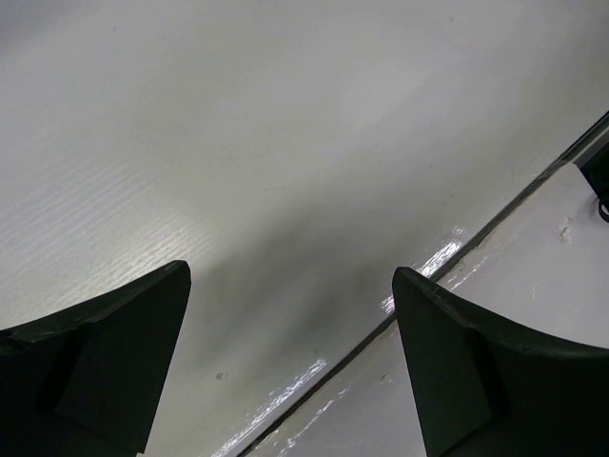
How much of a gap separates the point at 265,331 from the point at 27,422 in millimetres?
175

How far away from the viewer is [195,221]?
23.5 cm

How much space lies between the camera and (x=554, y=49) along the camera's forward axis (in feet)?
0.983

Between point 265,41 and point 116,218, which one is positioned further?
point 265,41

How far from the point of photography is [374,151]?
0.261 metres

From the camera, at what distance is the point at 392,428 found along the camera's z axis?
245 millimetres

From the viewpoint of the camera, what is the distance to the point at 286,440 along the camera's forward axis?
0.763 feet

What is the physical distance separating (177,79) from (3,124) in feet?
0.341

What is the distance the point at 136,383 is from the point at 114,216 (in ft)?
0.484

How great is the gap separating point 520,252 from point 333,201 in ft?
0.478

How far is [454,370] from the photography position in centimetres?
9.0

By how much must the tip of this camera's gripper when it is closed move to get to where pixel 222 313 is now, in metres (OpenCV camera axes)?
(-0.045, 0.034, 0.084)

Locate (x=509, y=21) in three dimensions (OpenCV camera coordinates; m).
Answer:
(0.163, -0.167, 0.294)

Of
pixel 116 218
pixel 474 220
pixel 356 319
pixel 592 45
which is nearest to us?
pixel 116 218

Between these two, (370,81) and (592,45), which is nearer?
(370,81)

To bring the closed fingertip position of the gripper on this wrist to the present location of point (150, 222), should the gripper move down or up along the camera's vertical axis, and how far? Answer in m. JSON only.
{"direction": "up", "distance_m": 0.023}

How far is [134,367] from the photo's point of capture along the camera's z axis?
105 mm

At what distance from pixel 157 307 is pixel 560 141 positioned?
32.0cm

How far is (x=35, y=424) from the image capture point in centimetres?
6.8

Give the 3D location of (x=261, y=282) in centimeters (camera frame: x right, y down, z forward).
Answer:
(-2.8, 3.2, 23.9)

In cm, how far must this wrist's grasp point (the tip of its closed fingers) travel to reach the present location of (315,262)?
9.9

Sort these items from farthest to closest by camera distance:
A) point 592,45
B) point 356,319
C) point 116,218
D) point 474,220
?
point 592,45, point 474,220, point 356,319, point 116,218

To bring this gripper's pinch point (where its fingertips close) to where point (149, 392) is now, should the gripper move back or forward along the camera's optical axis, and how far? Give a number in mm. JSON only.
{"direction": "back", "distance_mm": 34}

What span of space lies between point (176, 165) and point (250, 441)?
0.585 feet

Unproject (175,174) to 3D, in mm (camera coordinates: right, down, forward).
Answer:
(-81, -36, 234)

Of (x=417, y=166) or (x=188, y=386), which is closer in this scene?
(x=188, y=386)

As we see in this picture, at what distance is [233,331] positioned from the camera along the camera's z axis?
234 mm
